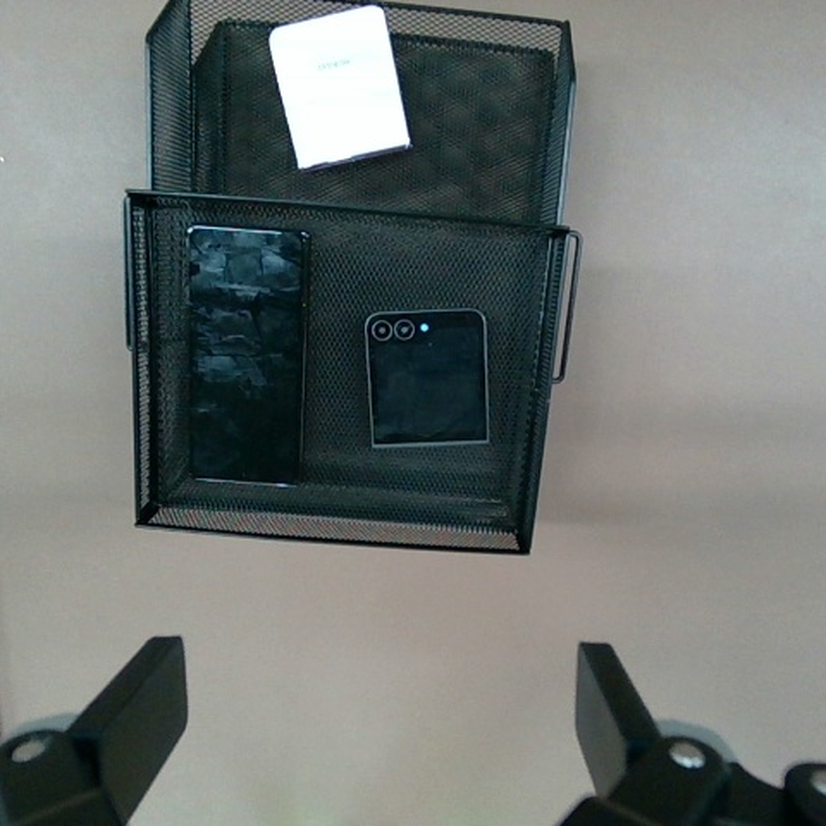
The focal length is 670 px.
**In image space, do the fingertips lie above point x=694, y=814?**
yes

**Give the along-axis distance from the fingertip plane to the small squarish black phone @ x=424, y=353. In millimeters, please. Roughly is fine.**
328

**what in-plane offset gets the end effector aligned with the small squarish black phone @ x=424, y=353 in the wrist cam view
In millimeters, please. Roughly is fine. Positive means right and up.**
9, 67

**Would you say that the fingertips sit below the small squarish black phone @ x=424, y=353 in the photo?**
yes

